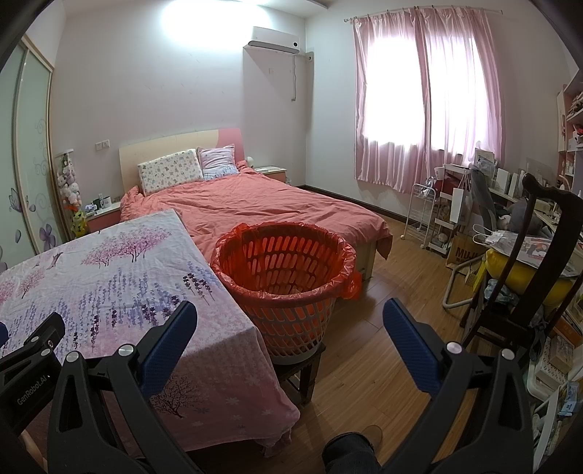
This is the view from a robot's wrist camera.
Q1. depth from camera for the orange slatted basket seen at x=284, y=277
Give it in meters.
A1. 0.598 m

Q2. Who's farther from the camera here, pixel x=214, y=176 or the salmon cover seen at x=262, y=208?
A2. pixel x=214, y=176

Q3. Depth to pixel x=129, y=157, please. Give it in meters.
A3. 1.764 m

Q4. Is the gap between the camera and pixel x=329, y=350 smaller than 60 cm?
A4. no

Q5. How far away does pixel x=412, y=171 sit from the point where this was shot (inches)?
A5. 80.1 in

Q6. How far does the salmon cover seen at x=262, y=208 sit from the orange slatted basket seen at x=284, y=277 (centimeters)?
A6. 87.2 cm

